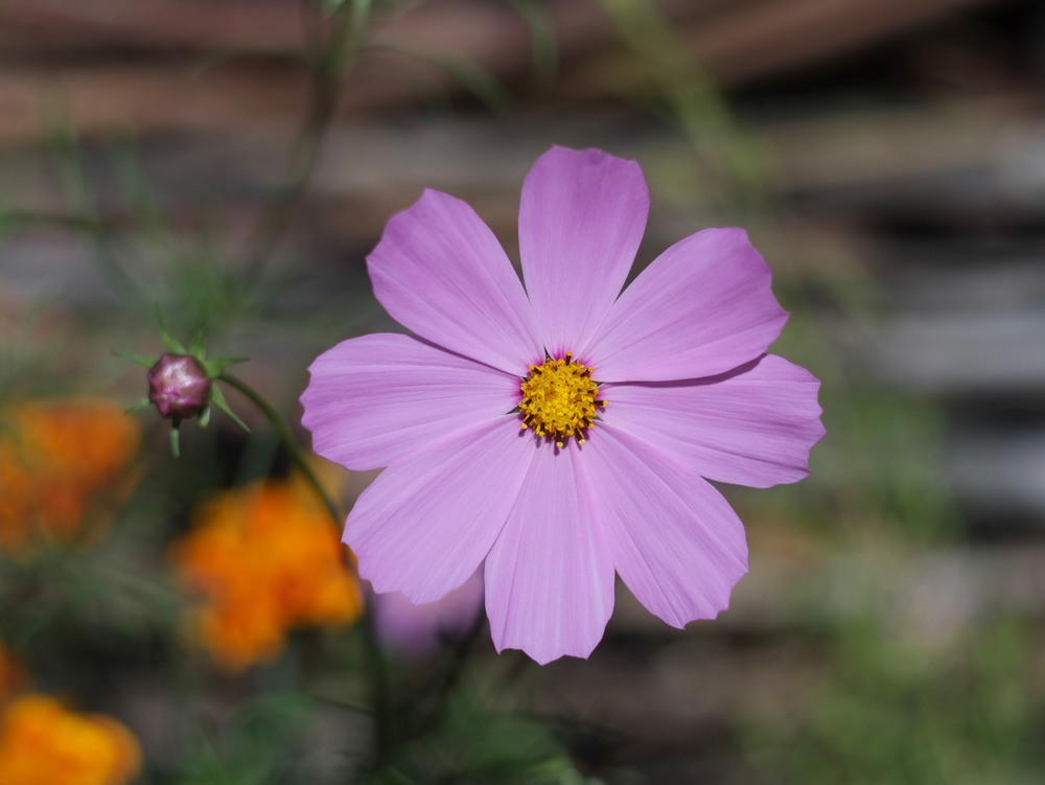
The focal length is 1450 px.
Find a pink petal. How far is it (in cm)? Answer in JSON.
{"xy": [727, 421], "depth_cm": 20.5}
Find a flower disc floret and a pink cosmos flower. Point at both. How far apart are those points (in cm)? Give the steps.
Flower disc floret: pixel (560, 399), depth ≈ 21.3 cm
Pink cosmos flower: pixel (560, 411), depth ≈ 21.3 cm
Offset across the image ≈ 0.2 cm
Depth offset = 21.3 - 21.3 = 0.0 cm
Distance = √(offset across the image² + depth offset²) = √(0.2² + 0.0²) = 0.2 cm
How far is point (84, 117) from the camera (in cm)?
43.3
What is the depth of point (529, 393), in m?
0.215
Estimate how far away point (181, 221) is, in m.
0.429
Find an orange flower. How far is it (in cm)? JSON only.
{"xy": [264, 571], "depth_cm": 31.6}
